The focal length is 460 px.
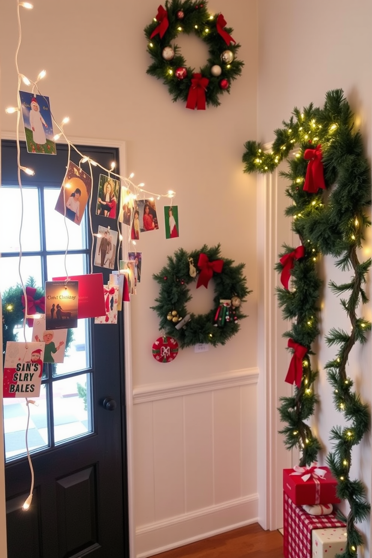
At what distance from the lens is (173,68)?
2355 millimetres

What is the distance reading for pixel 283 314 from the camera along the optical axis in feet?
8.50

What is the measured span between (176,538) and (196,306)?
133cm

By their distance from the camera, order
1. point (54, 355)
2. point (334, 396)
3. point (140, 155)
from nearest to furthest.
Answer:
point (54, 355)
point (334, 396)
point (140, 155)

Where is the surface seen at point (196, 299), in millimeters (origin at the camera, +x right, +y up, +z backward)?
(60, -114, -2586)

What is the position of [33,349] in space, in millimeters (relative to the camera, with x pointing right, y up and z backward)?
(-387, -179, -1183)

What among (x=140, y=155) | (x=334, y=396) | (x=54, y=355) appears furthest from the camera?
(x=140, y=155)

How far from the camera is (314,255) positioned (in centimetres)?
221

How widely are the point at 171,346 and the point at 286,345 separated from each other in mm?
742

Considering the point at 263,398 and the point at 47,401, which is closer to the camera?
the point at 47,401

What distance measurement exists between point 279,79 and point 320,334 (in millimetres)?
1349

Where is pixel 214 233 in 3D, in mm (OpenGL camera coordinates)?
(159, 257, -2615)

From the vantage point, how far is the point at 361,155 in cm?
184

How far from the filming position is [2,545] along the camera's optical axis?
0.99 metres

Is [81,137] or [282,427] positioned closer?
[81,137]

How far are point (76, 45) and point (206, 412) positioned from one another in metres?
2.04

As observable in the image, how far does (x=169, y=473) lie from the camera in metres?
2.60

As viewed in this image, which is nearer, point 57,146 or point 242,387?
point 57,146

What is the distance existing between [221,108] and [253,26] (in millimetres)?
512

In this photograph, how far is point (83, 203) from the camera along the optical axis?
1.33m

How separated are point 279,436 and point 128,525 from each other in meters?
0.99

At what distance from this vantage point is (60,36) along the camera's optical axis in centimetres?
215

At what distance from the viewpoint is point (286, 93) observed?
7.89 feet
